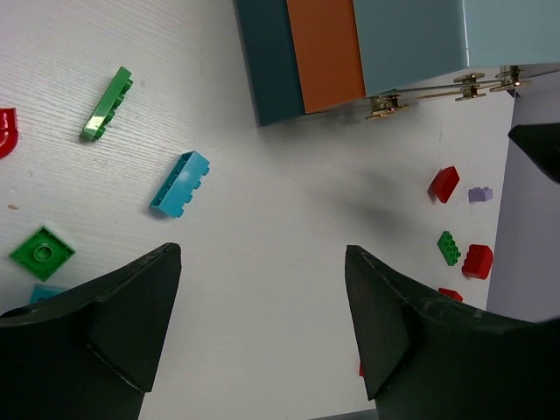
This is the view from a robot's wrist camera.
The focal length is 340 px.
Operator: is pixel (x=479, y=293) more distant from the lens than pixel (x=402, y=49)
Answer yes or no.
Robot: Yes.
Operator: is pixel (x=395, y=253) more distant from the lens than pixel (x=123, y=219)
Answer yes or no.
Robot: Yes.
Operator: is pixel (x=329, y=282) more distant from the lens than pixel (x=216, y=353)
Answer yes or no.
Robot: Yes.
Operator: What's the distance between pixel (x=346, y=155) and pixel (x=123, y=219)? A rough figure will do.
Robot: Approx. 30 centimeters.
